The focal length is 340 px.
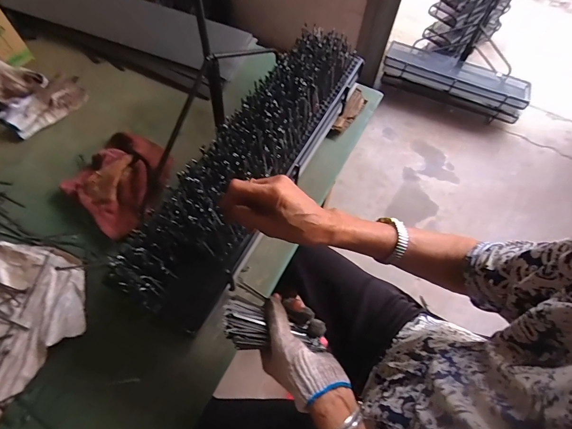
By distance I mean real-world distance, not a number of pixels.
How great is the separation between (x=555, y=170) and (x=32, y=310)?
6.115 ft

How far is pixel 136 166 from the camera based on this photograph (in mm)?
602

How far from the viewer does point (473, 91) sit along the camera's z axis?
146.3cm

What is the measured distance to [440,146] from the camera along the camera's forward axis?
1.45m

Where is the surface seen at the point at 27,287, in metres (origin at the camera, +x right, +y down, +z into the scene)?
(-0.406, 0.115, 0.535)

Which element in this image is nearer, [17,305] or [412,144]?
[17,305]

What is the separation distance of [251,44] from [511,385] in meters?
0.83

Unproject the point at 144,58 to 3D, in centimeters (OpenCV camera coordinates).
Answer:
(-32.6, -35.9, 78.3)

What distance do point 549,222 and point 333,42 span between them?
1.28m

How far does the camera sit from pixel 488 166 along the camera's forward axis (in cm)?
142.8

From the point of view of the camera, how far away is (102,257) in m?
0.57

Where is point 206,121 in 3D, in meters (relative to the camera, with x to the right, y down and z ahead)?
(-0.164, -0.192, 0.701)

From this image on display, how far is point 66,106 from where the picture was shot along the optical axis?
0.72 metres

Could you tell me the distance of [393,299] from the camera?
633 mm

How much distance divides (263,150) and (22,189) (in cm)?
47.2

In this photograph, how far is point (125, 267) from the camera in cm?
42.8

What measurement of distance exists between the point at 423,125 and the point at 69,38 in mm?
1302

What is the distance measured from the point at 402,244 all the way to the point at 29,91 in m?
0.79

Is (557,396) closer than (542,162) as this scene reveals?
Yes

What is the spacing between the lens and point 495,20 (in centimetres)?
180.5

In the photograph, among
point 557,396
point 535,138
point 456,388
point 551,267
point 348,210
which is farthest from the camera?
point 535,138

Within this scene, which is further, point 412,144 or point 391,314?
point 412,144

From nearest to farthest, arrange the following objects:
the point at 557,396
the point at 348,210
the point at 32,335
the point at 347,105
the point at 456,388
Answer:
the point at 557,396, the point at 456,388, the point at 32,335, the point at 347,105, the point at 348,210
